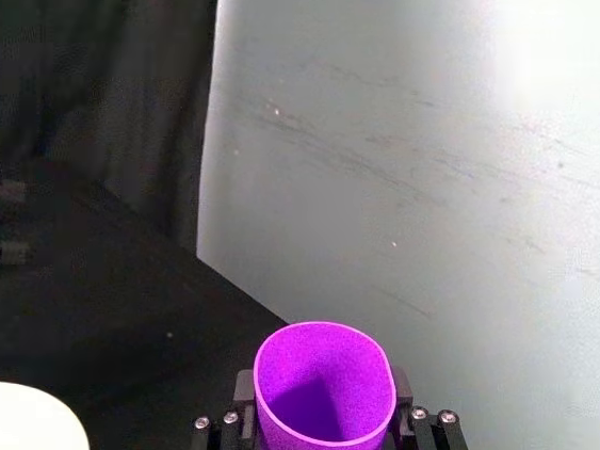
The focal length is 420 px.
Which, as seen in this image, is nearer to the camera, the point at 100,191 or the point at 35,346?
the point at 35,346

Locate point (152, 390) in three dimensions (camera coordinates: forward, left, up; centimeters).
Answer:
(37.2, 13.3, -15.0)

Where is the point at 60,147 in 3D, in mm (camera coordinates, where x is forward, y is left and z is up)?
(827, 480, 155)

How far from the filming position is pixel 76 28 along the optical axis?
749 millimetres

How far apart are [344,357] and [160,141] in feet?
2.74

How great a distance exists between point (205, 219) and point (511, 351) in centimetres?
71.7

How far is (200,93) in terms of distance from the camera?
83.9 cm

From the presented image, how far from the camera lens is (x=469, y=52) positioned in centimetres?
61.6

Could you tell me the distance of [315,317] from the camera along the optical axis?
873 millimetres

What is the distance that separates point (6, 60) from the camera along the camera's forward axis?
0.70 metres

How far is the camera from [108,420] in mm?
339

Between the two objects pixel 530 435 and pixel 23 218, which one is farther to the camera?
pixel 530 435

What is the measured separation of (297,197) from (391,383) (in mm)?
713

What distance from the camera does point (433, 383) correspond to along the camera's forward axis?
73.5 cm

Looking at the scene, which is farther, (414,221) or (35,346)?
(414,221)

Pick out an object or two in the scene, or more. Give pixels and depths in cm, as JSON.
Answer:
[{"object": "cup", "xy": [325, 396], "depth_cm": 16.6}]

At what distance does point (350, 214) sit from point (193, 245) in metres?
0.37

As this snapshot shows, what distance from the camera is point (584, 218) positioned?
0.56 m
